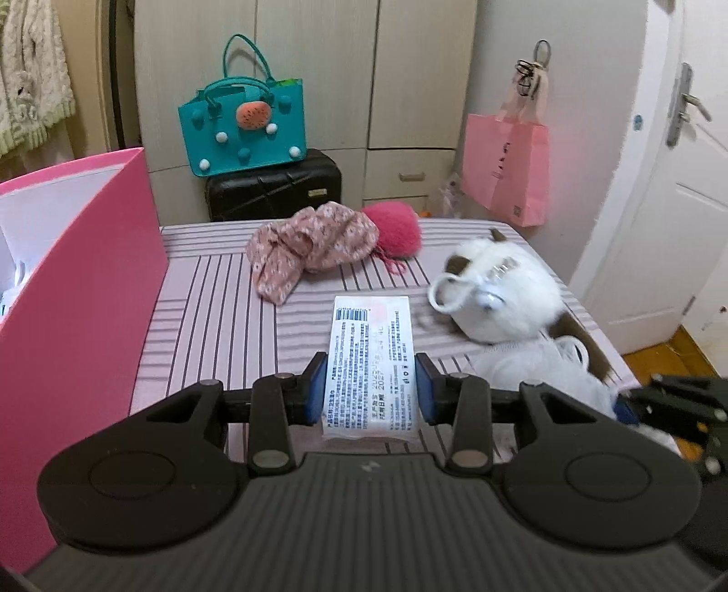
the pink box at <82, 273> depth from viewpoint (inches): 4.8
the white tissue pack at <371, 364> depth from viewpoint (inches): 5.8
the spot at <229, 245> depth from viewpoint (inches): 11.7
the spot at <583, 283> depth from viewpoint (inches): 29.1
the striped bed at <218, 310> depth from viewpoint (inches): 9.2
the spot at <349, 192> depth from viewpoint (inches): 44.3
